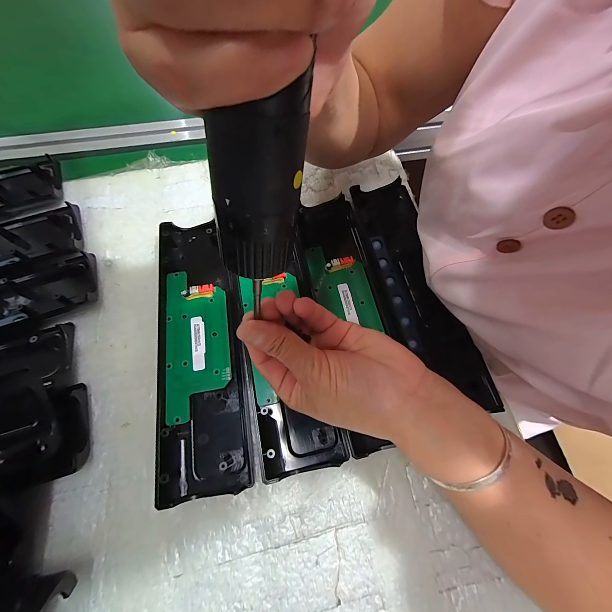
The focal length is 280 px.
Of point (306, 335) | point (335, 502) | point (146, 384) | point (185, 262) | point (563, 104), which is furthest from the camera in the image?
point (185, 262)

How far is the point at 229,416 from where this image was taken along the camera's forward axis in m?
0.24

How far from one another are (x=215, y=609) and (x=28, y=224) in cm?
39.2

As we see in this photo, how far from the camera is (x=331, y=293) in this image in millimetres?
274

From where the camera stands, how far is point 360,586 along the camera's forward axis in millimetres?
201

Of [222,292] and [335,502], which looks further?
[222,292]

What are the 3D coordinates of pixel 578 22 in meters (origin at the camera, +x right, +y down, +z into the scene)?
(0.120, -0.125, 0.125)

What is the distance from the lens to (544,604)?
0.538ft

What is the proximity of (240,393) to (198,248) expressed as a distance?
15.8cm

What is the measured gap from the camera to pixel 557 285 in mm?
142

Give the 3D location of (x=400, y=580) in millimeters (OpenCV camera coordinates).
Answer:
(67, 195, 201)

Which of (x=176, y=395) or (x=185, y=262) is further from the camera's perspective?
(x=185, y=262)

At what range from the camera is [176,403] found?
23.2 cm

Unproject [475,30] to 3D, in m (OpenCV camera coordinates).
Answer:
(0.107, -0.174, 0.178)

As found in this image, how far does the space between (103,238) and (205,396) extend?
0.680ft

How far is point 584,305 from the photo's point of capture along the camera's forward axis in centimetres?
13.2

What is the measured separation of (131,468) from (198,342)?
0.11 metres

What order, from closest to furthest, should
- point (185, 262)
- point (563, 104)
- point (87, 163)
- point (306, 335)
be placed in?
point (563, 104) < point (306, 335) < point (185, 262) < point (87, 163)

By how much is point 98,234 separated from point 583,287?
0.40 metres

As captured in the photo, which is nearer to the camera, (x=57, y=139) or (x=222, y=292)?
(x=222, y=292)

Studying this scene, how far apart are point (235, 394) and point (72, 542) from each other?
0.15m

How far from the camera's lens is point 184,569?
203 millimetres

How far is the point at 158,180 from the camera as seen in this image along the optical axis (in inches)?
13.13
